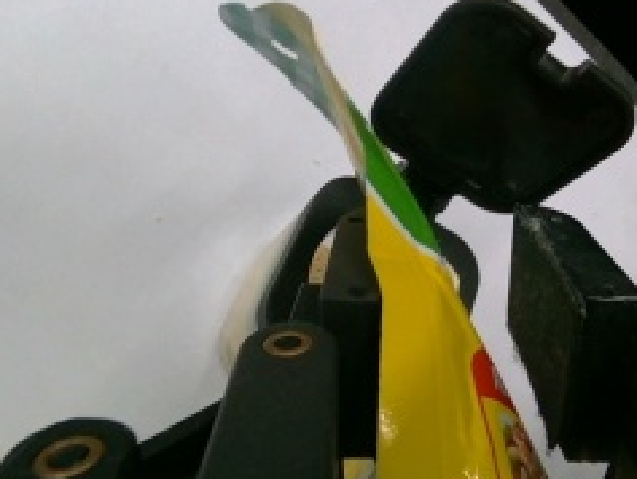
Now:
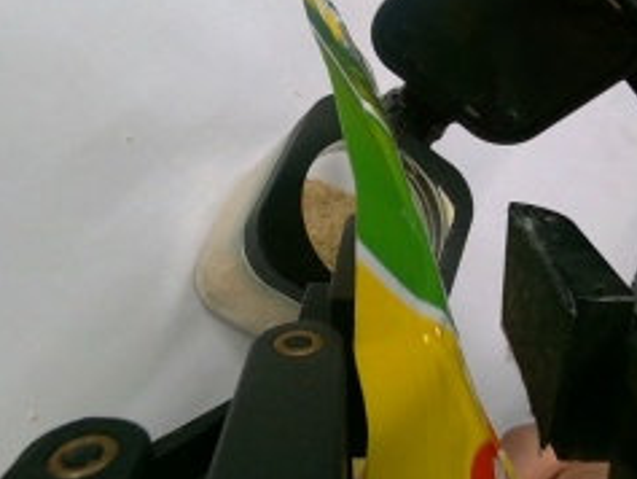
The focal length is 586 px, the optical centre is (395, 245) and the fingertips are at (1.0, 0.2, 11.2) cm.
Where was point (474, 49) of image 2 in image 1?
[468, 130]
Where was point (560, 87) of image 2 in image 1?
[556, 159]
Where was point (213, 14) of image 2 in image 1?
[234, 97]
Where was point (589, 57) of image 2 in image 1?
[579, 134]
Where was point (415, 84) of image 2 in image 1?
[416, 162]
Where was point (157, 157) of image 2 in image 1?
[184, 233]
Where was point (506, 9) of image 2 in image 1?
[494, 95]
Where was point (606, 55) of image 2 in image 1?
[593, 131]
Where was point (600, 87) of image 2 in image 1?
[597, 157]
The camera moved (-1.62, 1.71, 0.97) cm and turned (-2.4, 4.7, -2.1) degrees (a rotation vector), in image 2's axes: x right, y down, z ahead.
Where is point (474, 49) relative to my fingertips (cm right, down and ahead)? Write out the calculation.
In image 1: (468, 130)
Lens distortion: small
Corrected for the turn = (468, 130) rotated by (2.4, -4.7, 2.1) degrees = (425, 107)
Disparity in y = 107 − 49 = 58 px
Pixels from centre = 107 − 245 = -138 px
Depth = (focal length × move down − pixels from centre × move ahead) / disparity = (586 × 1.71 − (-138) × 0.97) / 58 = (1002.06 − (-133.86)) / 58 = 1135.92 / 58 = 19.6 cm
Right of the camera = (x − centre x) × depth / focal length = (474 − 395) × 19.6 / 586 = 2.6 cm
Down from the camera = (y − centre y) × depth / focal length = (49 − 245) × 19.6 / 586 = -6.6 cm
Offset = (right, down, depth) − fingertips = (2.6, -6.6, 19.6) − (1.0, 0.2, 11.2) = (1.6, -6.8, 8.4) cm
If I closed now, would that point be between the fingertips? no
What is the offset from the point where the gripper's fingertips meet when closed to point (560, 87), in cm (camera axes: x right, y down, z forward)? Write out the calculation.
In image 1: (556, 159)
Lens distortion: small
Corrected for the turn = (556, 159) rotated by (2.4, -4.7, 2.1) degrees = (510, 141)
Disparity in y = 141 − 87 = 54 px
Pixels from centre = 141 − 245 = -104 px
Depth = (focal length × move down − pixels from centre × move ahead) / disparity = (586 × 1.71 − (-104) × 0.97) / 54 = (1002.06 − (-100.88)) / 54 = 1102.94 / 54 = 20.4 cm
Right of the camera = (x − centre x) × depth / focal length = (560 − 395) × 20.4 / 586 = 5.7 cm
Down from the camera = (y − centre y) × depth / focal length = (87 − 245) × 20.4 / 586 = -5.5 cm
Offset = (right, down, depth) − fingertips = (5.7, -5.5, 20.4) − (1.0, 0.2, 11.2) = (4.7, -5.7, 9.2) cm
If I closed now, would that point be between the fingertips? no
